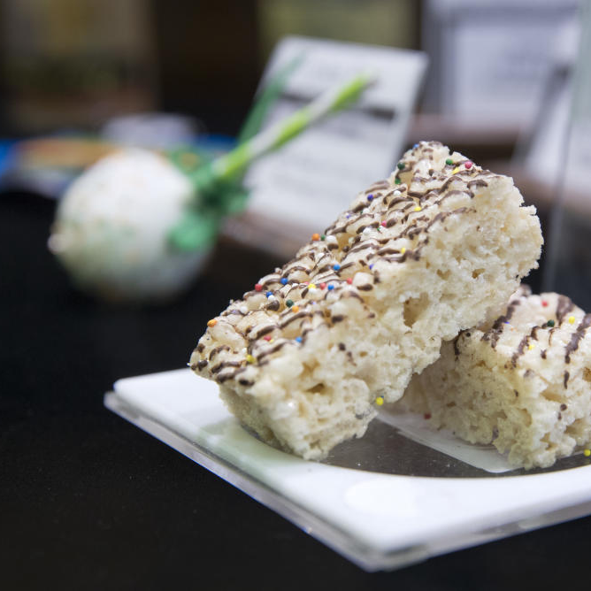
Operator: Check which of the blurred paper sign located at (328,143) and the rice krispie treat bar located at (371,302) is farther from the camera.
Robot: blurred paper sign
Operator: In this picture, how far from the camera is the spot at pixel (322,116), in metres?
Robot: 0.605
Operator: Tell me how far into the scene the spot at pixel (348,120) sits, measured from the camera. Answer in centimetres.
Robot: 61.3
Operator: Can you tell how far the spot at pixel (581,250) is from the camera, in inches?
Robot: 22.4
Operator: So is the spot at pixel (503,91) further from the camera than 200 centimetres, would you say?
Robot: no
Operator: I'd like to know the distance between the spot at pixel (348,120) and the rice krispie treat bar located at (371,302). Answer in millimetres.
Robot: 211
